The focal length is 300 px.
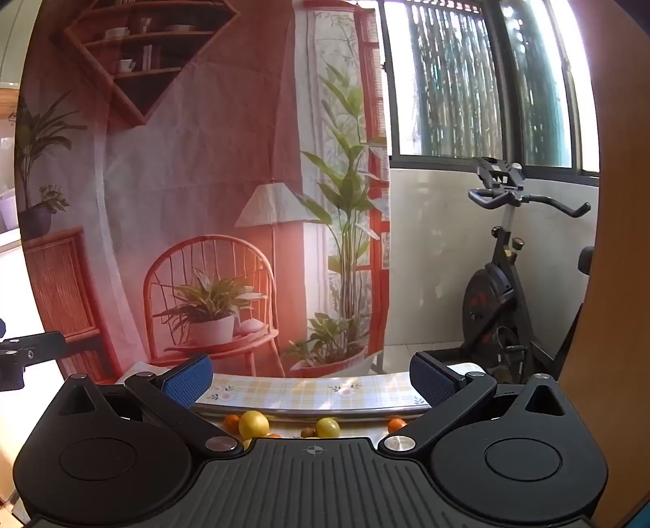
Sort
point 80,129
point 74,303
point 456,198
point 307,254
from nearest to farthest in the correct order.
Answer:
point 80,129, point 74,303, point 307,254, point 456,198

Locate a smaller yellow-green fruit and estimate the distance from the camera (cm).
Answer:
(328,427), 48.6 cm

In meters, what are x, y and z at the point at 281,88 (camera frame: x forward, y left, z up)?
(0.783, 0.090, 0.595)

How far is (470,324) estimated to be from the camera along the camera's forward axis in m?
1.364

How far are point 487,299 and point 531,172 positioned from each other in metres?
0.784

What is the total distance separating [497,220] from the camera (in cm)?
140.7

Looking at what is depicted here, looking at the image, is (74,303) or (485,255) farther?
(485,255)

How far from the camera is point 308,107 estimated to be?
84.5 cm

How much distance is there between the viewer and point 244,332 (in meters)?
0.940

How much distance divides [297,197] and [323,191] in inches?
3.96

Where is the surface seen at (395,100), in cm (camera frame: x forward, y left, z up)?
(141.1, -47.0, 101.8)

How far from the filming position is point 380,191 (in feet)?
3.530

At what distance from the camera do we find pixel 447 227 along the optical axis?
57.68 inches

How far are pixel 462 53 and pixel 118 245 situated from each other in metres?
2.022

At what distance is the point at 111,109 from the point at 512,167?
5.027ft

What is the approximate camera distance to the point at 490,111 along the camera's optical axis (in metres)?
1.379

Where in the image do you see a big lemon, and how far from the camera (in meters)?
(253,425), 0.488 meters

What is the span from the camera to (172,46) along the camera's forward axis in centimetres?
57.9

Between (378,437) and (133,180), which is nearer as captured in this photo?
(378,437)
